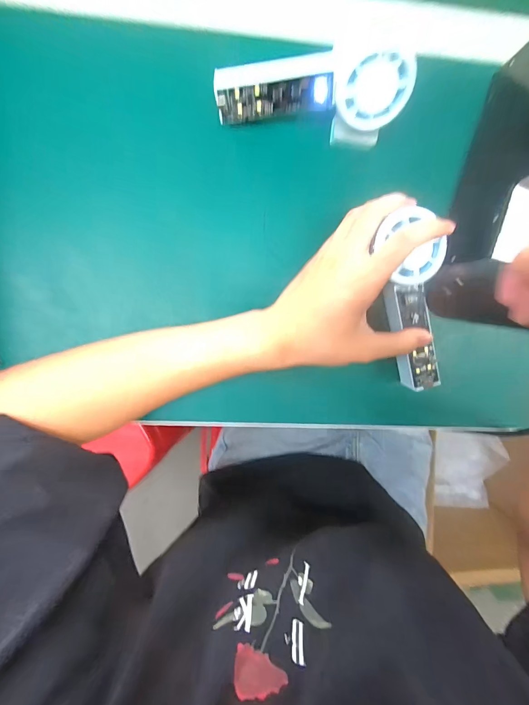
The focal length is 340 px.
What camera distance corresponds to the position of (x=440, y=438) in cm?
107.0

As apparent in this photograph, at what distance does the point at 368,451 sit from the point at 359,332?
306 millimetres

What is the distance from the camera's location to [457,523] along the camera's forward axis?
97.3cm

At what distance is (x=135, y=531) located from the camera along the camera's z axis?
1.073 m

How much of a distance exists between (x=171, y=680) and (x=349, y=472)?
335mm

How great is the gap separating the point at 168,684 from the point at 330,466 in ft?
1.075

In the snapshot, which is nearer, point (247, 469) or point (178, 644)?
point (178, 644)

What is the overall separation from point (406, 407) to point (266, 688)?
0.244m

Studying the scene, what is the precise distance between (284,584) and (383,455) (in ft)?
1.022

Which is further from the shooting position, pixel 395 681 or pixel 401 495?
pixel 401 495

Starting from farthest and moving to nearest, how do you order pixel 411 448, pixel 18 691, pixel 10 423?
1. pixel 411 448
2. pixel 10 423
3. pixel 18 691

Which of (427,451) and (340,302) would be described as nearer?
(340,302)

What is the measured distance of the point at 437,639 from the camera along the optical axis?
25.3 centimetres

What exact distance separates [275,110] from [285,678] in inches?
15.73

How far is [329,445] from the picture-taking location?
1.644ft

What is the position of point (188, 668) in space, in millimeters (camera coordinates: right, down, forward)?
(-42, 176, 189)

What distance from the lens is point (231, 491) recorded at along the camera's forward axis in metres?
0.453

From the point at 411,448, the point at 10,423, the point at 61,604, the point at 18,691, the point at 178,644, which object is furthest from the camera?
the point at 411,448

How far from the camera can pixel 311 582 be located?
27.6cm

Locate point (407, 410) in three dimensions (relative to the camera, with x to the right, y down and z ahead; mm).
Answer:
(143, 58, 341)

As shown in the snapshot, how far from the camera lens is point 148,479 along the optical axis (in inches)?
45.00

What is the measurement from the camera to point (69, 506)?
21.4cm

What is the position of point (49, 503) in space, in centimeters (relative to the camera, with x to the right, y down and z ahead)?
(-13.1, 9.2, 20.8)
